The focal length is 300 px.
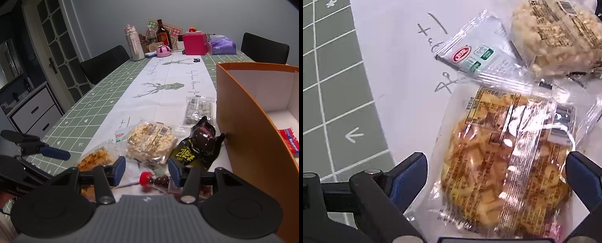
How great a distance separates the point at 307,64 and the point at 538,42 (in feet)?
0.725

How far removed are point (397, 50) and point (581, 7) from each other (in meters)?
0.166

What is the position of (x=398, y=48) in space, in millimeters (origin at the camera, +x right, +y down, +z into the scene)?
(-49, -64, 258)

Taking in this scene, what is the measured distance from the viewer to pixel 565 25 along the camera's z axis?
0.670ft

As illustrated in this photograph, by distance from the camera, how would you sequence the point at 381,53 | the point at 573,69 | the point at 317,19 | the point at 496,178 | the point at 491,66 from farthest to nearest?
the point at 317,19
the point at 381,53
the point at 491,66
the point at 573,69
the point at 496,178

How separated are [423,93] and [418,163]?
106 millimetres

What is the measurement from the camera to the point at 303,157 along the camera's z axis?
222 millimetres

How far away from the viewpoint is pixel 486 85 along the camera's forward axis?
0.737 ft

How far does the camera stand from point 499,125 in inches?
7.11

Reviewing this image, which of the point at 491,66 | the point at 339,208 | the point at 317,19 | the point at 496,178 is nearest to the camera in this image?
the point at 339,208

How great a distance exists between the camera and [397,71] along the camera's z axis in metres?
0.247

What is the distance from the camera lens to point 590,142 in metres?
0.190

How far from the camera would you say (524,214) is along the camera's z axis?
16.1cm

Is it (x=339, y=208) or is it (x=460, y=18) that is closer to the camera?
(x=339, y=208)

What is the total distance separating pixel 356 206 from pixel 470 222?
0.092m

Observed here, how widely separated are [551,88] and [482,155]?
0.078m

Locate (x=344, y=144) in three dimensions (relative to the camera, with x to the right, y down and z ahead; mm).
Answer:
(-84, 19, 222)

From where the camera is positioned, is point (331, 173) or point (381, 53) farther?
point (381, 53)

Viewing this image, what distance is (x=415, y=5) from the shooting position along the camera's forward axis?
0.284m

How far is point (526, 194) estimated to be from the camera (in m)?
0.164

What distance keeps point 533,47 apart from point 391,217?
16.5cm

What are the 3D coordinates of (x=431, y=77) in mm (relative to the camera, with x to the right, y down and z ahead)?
(-17, -35, 238)
